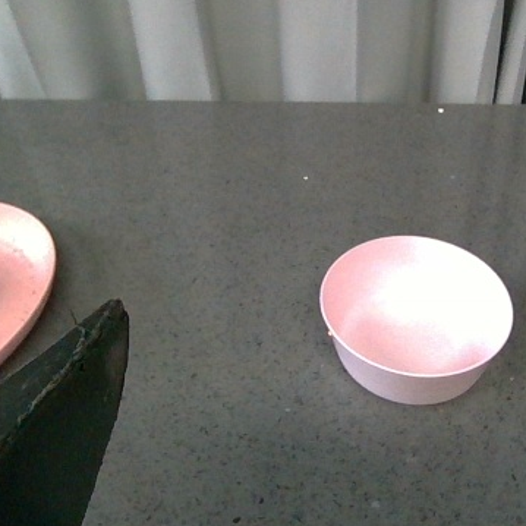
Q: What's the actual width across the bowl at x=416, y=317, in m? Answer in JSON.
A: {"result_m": 0.125}
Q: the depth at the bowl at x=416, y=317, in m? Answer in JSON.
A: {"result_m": 0.426}
